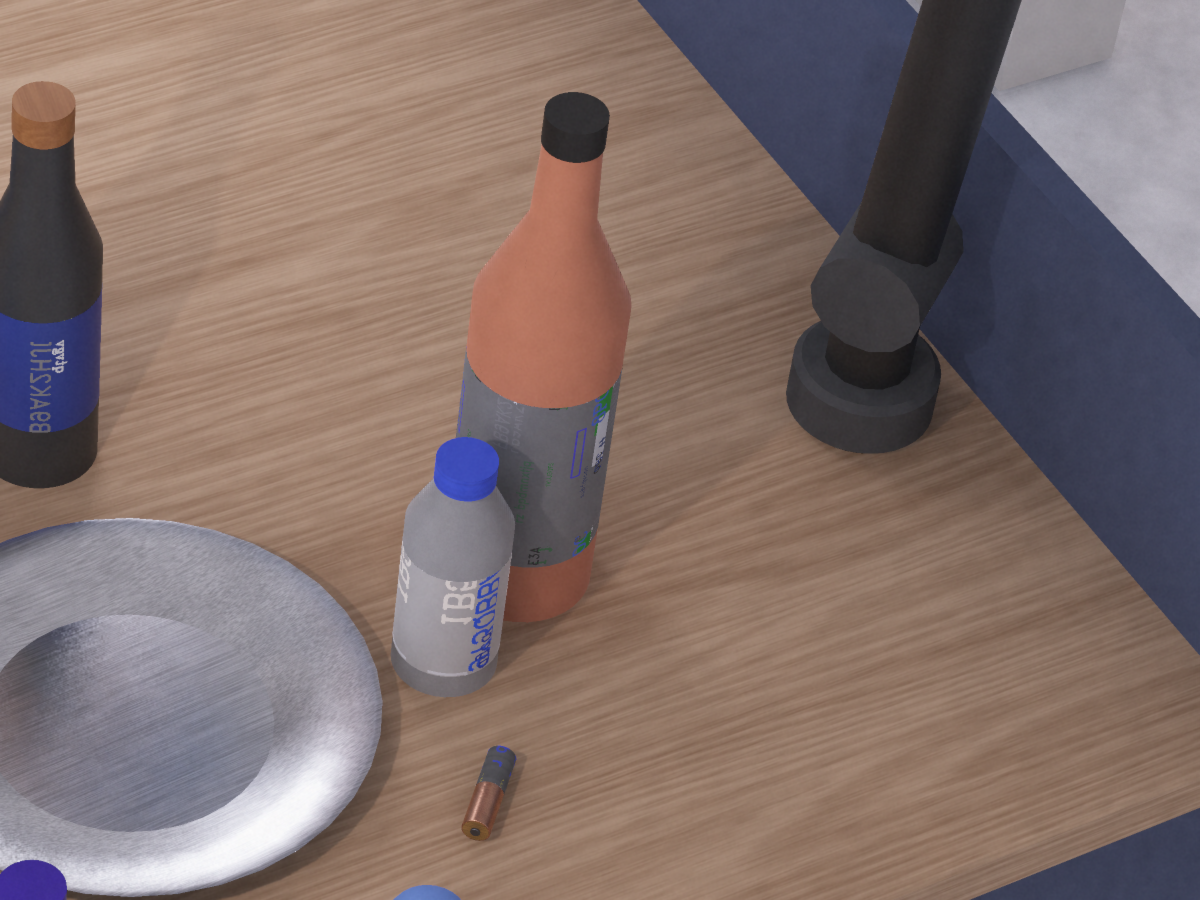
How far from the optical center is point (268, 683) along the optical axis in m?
1.972

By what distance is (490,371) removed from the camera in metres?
1.919

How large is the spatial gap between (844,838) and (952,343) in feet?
1.148

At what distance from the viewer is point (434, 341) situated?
2164 millimetres

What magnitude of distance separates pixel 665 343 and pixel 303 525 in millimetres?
244

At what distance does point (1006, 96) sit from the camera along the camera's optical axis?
137.82 inches

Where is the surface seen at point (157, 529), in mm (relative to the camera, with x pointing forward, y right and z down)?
(2018, -221, 40)

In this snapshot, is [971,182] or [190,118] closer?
[971,182]

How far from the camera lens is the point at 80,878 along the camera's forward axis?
185.8cm

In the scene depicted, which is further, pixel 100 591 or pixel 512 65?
pixel 512 65

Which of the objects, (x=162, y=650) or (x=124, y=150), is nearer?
(x=162, y=650)

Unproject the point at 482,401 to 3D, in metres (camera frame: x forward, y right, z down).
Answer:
(1.935, -0.056, -0.023)

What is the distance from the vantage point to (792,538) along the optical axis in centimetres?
208.8

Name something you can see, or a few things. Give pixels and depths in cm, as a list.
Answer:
- plate (172,706): 195.5 cm

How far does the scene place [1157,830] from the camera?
2145mm

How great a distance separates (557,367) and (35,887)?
1.195ft

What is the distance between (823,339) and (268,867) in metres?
0.450

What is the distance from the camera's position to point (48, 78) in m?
2.284
